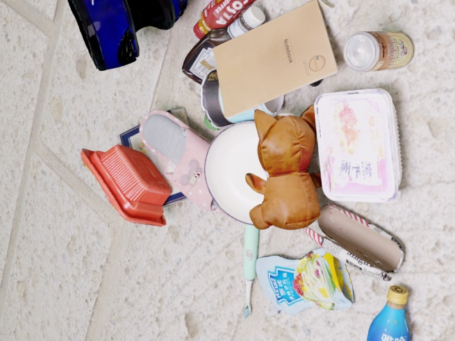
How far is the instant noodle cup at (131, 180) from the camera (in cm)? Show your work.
Opposite edges: (106, 151), (164, 225)
Actual size: about 18.6 cm
Apparent size = sqrt((164 - 106)^2 + (225 - 151)^2) = 94 px
Focal length: about 640 px
Depth = focal length * actual size / apparent size = 640 * 18.6 / 94 = 126.6 cm
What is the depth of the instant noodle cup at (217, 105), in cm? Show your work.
Opposite edges: (201, 84), (277, 113)
Actual size: about 14.5 cm
Apparent size = sqrt((277 - 201)^2 + (113 - 84)^2) = 81 px
Depth = focal length * actual size / apparent size = 640 * 14.5 / 81 = 114.6 cm
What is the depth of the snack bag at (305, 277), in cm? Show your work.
Opposite edges: (259, 281), (351, 281)
Actual size: about 16.2 cm
Apparent size = 351 - 259 = 92 px
Depth = focal length * actual size / apparent size = 640 * 16.2 / 92 = 112.7 cm
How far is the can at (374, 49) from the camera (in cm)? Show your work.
Opposite edges: (343, 52), (414, 52)
Actual size: about 10.5 cm
Apparent size = 414 - 343 = 71 px
Depth = focal length * actual size / apparent size = 640 * 10.5 / 71 = 94.6 cm
